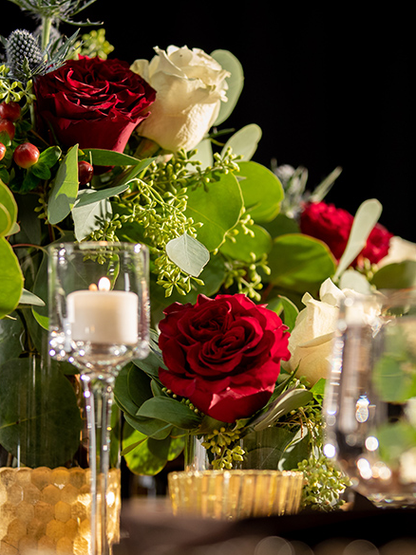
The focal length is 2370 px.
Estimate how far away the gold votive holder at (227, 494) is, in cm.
168.8
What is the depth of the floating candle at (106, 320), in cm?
159.8
